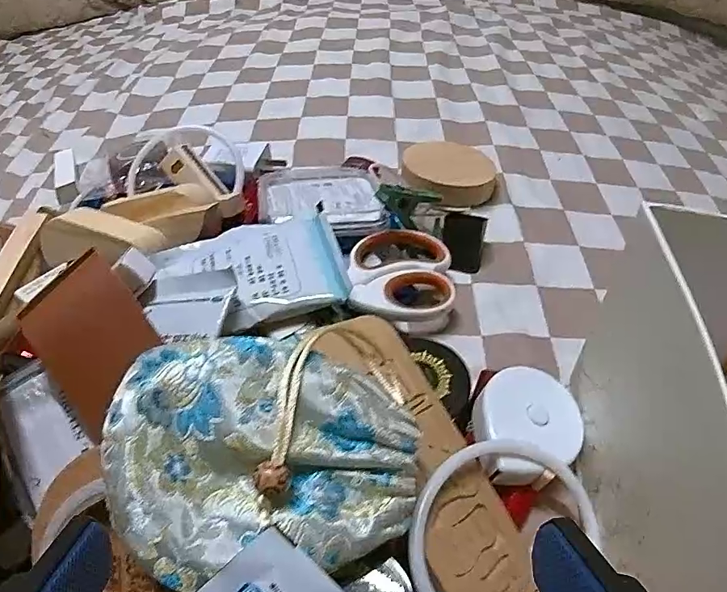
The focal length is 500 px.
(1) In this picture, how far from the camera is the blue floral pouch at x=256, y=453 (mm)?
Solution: About 138 mm.
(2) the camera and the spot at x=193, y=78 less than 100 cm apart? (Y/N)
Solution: Y.
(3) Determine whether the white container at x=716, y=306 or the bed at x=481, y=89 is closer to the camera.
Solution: The white container.
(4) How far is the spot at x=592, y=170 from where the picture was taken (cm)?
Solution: About 34.7 cm.
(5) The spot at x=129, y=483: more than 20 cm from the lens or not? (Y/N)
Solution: N.
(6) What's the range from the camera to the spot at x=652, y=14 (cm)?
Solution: About 67.7 cm.
